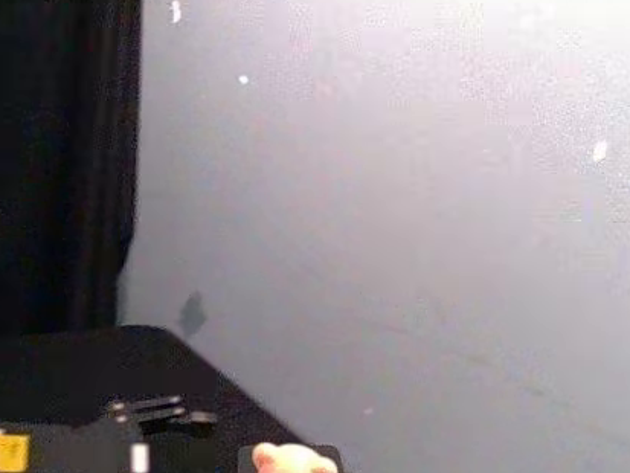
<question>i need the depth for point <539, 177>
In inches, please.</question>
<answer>18.5 in</answer>
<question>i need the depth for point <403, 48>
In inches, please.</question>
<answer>22.1 in</answer>
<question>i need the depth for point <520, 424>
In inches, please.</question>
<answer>18.9 in</answer>
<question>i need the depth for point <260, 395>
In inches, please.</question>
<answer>28.8 in</answer>
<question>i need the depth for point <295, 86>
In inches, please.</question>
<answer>26.5 in</answer>
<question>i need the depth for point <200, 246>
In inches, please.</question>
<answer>32.4 in</answer>
